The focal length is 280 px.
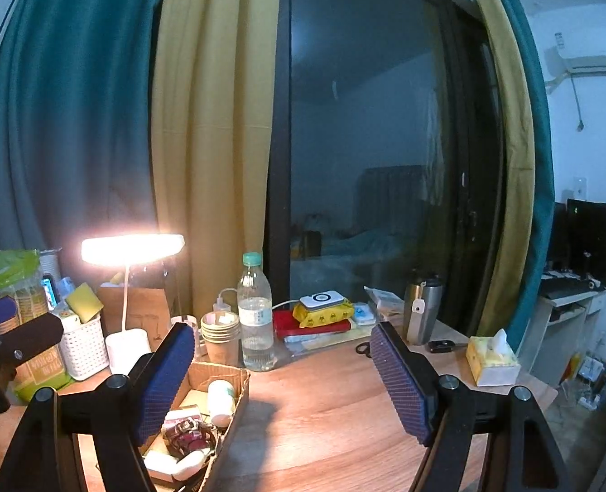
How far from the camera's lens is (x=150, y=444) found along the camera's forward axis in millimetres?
281

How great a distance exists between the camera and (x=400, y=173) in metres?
0.979

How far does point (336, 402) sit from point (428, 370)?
40.8 centimetres

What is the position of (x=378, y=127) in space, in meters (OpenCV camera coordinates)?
(0.270, -0.413, 0.891)

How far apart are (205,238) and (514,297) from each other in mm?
1139

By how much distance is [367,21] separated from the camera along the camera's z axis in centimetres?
78.8

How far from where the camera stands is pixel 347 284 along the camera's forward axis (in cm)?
94.2

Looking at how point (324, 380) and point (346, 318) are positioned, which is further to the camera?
point (346, 318)

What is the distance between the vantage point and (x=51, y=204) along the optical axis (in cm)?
45.9

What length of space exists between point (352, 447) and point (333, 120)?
0.828 metres

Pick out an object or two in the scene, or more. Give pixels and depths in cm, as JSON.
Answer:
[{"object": "steel tumbler", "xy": [422, 312], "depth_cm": 55.0}, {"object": "tissue box", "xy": [492, 360], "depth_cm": 40.3}, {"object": "open cardboard box", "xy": [241, 400], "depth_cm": 35.8}]

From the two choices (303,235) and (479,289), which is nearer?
(303,235)

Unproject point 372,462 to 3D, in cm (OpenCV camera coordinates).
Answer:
(10.1, 29.4, 28.8)

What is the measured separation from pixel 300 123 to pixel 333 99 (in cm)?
15.0

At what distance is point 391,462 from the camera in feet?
0.929

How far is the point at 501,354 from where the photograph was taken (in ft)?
1.346

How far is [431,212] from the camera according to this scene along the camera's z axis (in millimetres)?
1110

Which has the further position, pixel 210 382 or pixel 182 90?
pixel 182 90
